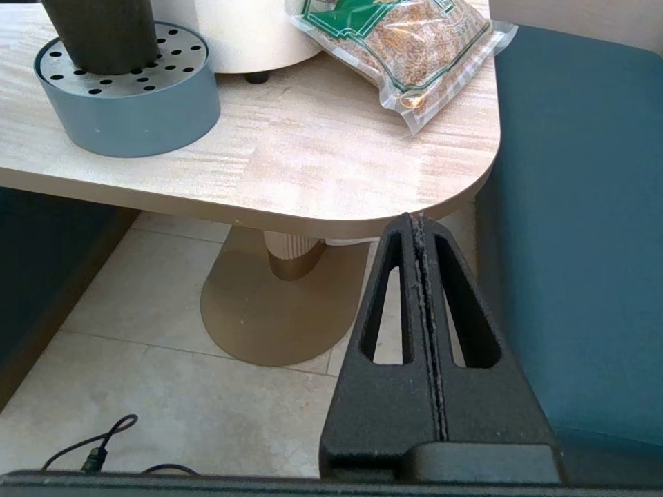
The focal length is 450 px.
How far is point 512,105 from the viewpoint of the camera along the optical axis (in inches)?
36.49

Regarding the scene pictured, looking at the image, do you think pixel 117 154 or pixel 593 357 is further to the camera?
pixel 593 357

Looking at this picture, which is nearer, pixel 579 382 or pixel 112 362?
pixel 579 382

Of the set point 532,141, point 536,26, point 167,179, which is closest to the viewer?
point 167,179

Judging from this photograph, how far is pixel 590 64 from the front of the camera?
1.032 meters

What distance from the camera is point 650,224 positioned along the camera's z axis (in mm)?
698

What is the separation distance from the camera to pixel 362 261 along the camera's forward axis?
44.22 inches

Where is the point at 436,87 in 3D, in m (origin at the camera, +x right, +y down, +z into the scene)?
(0.086, -0.131, 0.350)

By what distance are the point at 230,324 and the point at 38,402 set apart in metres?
0.394

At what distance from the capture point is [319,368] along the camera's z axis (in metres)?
0.957

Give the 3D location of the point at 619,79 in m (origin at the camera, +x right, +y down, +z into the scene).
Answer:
(0.690, -0.408, 0.989)

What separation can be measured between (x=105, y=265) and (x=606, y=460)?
1125 millimetres

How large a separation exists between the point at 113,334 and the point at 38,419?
8.06 inches

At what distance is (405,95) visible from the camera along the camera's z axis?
346mm

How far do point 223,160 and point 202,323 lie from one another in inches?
30.61

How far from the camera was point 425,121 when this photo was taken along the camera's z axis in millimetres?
348

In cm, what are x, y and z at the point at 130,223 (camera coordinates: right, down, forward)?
(-52.2, -6.5, 120.6)

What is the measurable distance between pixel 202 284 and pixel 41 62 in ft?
2.695

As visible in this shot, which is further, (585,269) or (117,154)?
(585,269)

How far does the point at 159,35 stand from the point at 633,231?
28.94 inches

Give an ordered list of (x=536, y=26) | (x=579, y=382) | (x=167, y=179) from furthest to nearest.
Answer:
(x=536, y=26) > (x=579, y=382) > (x=167, y=179)

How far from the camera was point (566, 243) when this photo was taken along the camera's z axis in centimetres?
67.8

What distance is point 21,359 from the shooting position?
924mm
